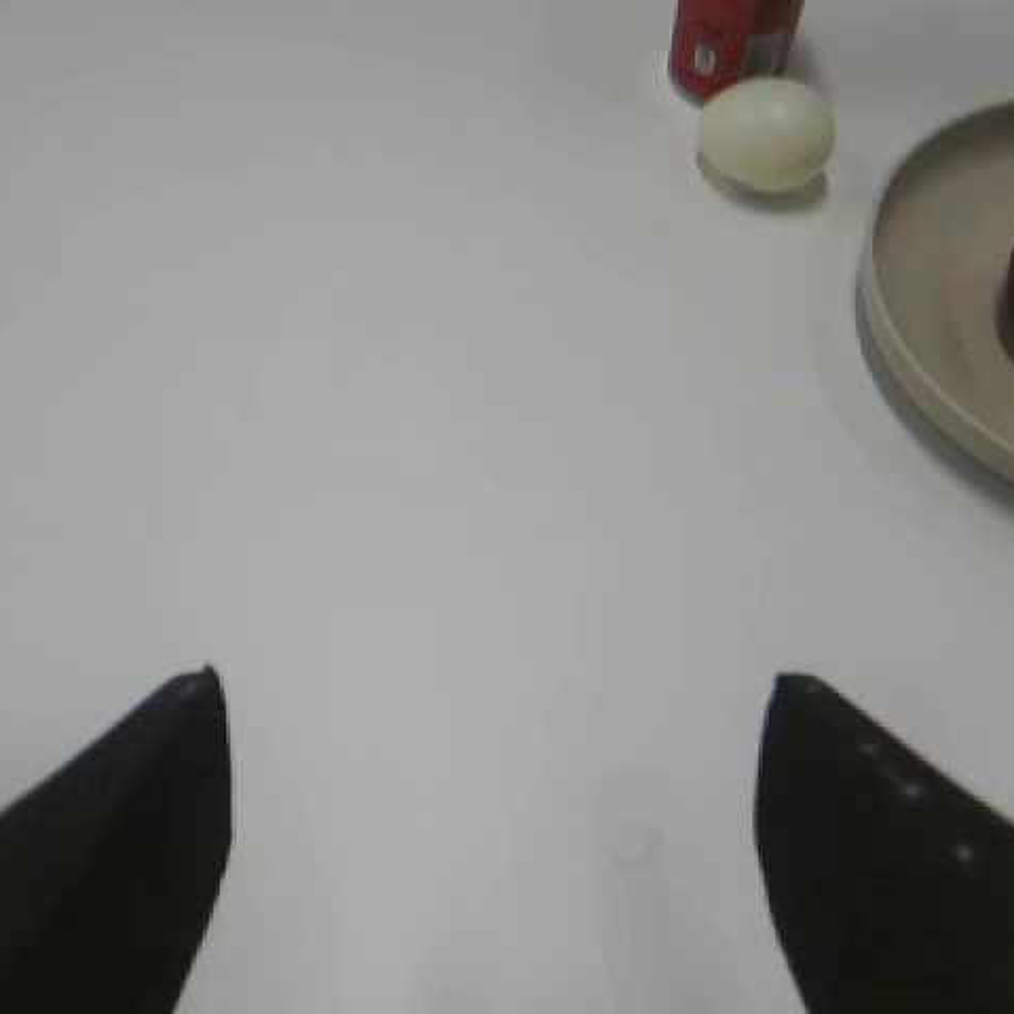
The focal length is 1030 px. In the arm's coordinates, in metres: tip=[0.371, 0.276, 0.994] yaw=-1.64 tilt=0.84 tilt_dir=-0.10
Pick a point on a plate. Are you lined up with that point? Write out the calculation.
Plate: at (943, 317)
Where the gripper would land if lowered straight down: (451, 930)
Offset right in the image ≈ 0.199 m
Offset up in the image ≈ 0.235 m
Image right, in the arm's axes = (cos(yaw), sin(yaw)) = (cos(-1.64), sin(-1.64)) = (-0.069, -0.998)
Image up, in the arm's axes = (-sin(yaw), cos(yaw)) = (0.998, -0.069)
Move = offset right * image right + offset up * image up = 0.199 * (-0.069, -0.998) + 0.235 * (0.998, -0.069) = (0.221, -0.215) m
Goal = tip + move = (0.371, 0.276) + (0.221, -0.215) = (0.592, 0.061) m
Distance to move = sqrt(0.221^2 + (-0.215)^2) = 0.308 m
Lined up (within 0.02 m)? 0.308 >= 0.02, so no
